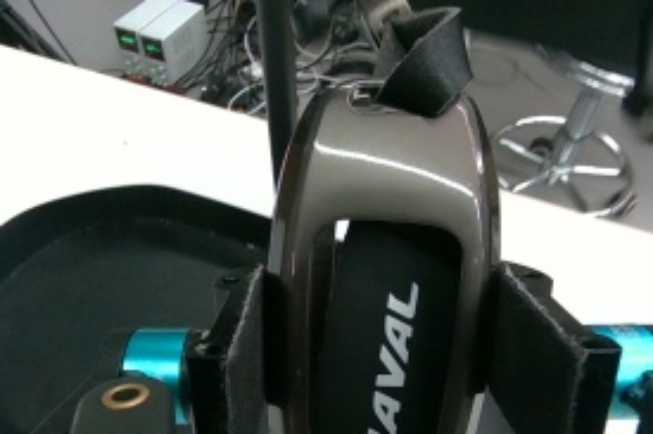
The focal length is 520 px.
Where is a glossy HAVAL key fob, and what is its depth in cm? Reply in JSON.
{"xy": [371, 330], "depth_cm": 8.9}
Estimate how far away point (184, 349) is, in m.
0.079
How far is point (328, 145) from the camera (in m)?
0.087
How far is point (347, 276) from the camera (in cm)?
8.7
